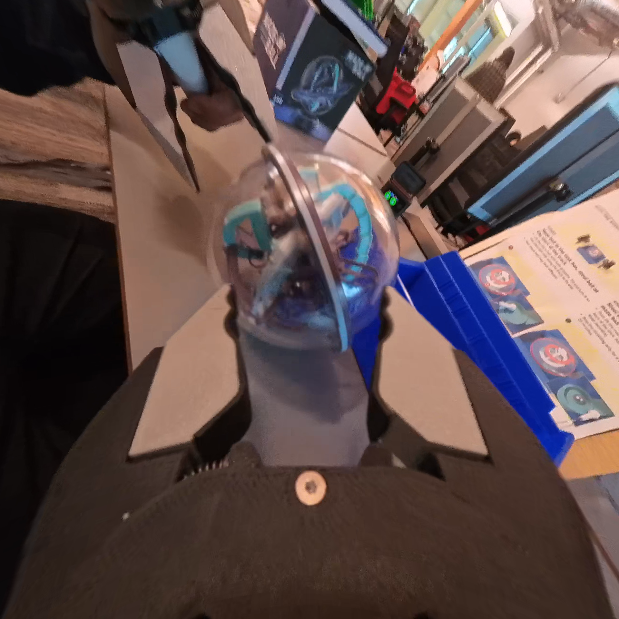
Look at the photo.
Between the point at x=572, y=325 and the point at x=47, y=171, the more distant from the lens is the point at x=47, y=171.
The point at x=182, y=227 lies at a distance from the point at x=47, y=171 of about 48in.
Of the point at x=614, y=355 and the point at x=23, y=577, the one farther from the camera is the point at x=614, y=355.
In this image, the depth of the point at x=560, y=305 is roughly 15in.
